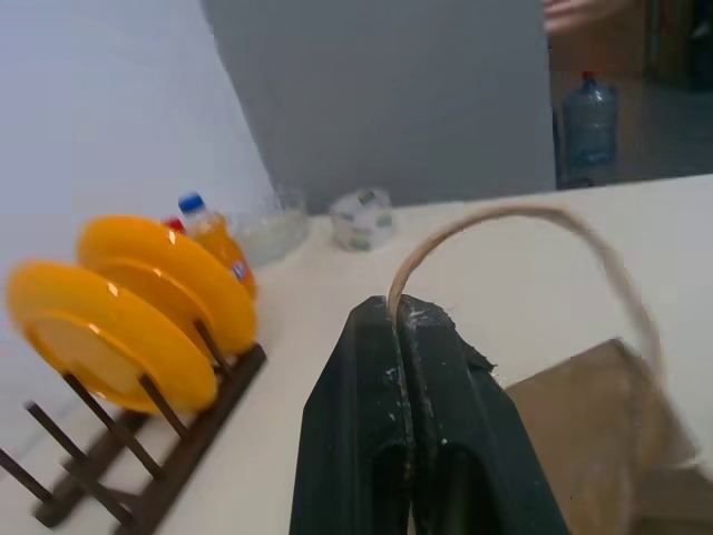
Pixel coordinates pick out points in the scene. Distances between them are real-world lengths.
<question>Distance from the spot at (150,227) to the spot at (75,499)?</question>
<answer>Estimated: 24 cm.</answer>
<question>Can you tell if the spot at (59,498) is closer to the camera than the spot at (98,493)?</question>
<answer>No.</answer>
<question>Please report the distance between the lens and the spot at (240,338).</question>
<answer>It's 42 cm away.</answer>
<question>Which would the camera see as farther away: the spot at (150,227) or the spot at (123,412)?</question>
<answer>The spot at (123,412).</answer>
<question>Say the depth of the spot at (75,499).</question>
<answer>I'd say 37 cm.</answer>
